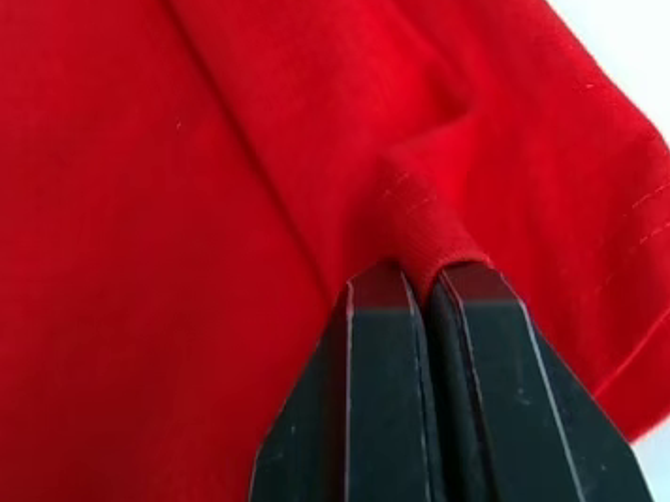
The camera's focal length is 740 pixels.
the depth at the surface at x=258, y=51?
0.122 metres
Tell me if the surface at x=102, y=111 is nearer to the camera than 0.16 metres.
yes
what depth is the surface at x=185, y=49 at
0.131 metres
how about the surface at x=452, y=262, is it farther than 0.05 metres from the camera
yes
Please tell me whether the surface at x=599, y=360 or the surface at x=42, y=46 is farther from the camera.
the surface at x=42, y=46
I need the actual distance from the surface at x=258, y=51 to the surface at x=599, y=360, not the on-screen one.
0.072 metres
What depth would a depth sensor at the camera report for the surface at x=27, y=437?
0.104 metres
